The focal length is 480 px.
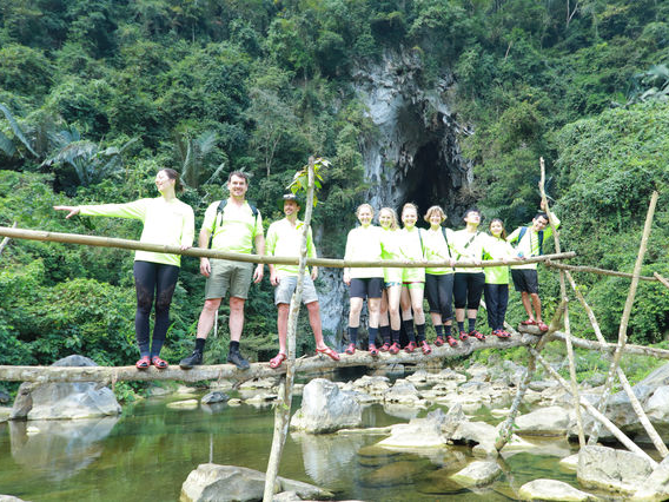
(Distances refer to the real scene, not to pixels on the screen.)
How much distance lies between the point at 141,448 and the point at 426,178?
2787cm

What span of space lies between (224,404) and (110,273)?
6.09m

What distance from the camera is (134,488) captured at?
5273 mm

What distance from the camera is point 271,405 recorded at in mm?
11732

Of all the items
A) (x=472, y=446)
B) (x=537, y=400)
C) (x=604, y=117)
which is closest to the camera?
(x=472, y=446)

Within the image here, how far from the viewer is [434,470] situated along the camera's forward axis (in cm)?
561

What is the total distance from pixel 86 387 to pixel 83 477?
5.22 m

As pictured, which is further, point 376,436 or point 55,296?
point 55,296

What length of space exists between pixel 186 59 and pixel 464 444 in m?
25.0

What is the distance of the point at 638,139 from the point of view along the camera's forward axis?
1838 centimetres

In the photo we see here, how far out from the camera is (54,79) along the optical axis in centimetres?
2162

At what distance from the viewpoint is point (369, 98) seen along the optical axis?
2825 cm

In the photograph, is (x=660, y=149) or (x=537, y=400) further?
(x=660, y=149)

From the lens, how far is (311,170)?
304 centimetres

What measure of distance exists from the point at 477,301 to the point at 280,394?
3.87 m

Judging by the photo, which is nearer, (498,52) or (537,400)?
(537,400)

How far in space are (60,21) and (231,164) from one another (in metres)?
11.9

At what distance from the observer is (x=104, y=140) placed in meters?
20.6

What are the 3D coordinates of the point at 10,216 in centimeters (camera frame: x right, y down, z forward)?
(-897, -96, 1355)

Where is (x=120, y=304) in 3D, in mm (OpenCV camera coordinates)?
(-5470, 1371, 12488)

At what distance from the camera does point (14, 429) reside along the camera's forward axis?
8.46 metres

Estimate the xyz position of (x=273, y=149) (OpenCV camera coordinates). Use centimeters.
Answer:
(-288, -486, 2313)

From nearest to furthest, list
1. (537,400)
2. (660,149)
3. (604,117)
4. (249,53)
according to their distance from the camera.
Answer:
(537,400) < (660,149) < (604,117) < (249,53)
